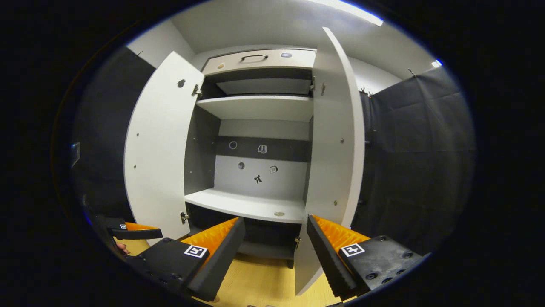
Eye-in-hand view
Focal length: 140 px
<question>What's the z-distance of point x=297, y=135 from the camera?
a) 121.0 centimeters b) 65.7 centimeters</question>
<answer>b) 65.7 centimeters</answer>
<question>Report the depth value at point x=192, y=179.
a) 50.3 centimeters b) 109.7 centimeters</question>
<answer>a) 50.3 centimeters</answer>
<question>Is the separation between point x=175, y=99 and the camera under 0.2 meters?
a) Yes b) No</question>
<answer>b) No</answer>
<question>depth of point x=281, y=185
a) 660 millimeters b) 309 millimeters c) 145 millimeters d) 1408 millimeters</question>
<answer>a) 660 millimeters</answer>
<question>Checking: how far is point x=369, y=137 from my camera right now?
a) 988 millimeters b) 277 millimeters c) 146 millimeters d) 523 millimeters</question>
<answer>a) 988 millimeters</answer>
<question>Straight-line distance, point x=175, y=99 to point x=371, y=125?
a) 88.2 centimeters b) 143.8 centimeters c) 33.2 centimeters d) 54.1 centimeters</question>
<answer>b) 143.8 centimeters</answer>
